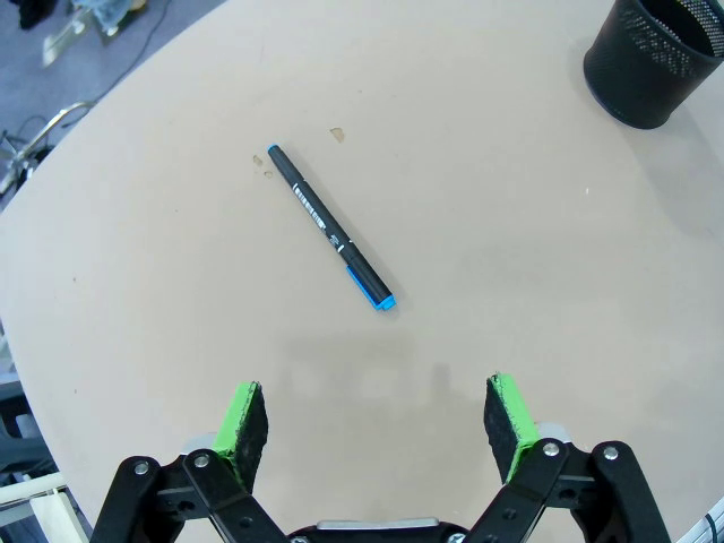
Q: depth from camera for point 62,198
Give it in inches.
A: Depth: 11.3 in.
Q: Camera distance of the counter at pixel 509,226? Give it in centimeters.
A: The camera is 23.5 cm from the counter at pixel 509,226.
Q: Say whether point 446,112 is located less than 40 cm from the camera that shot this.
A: Yes
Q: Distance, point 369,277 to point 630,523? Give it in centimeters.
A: Looks like 18.8 cm.
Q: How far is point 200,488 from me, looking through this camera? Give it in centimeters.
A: That's 8.2 cm.
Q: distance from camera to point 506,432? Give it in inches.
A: 4.4 in, roughly.
